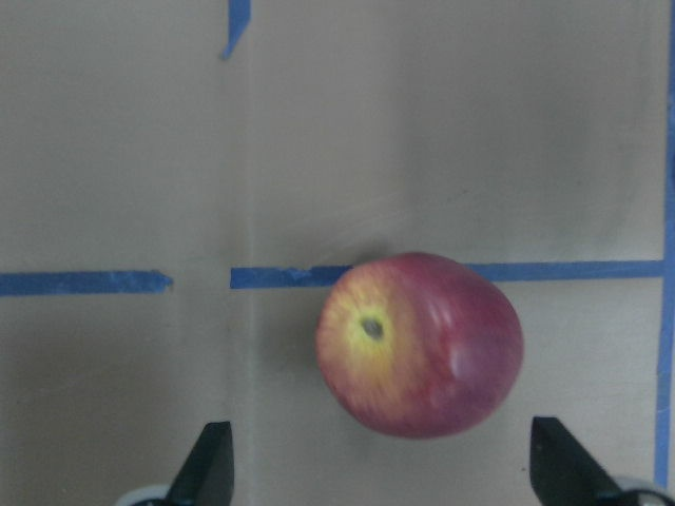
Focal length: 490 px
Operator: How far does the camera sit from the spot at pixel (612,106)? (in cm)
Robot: 26.7 cm.
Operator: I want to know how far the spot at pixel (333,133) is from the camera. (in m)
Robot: 0.235 m.
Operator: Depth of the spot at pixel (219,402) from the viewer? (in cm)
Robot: 23.1 cm.
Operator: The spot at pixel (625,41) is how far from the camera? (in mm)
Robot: 267 mm.
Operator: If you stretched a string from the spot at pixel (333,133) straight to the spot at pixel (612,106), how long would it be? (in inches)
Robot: 6.2 in.
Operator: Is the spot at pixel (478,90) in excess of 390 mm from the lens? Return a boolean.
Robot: False
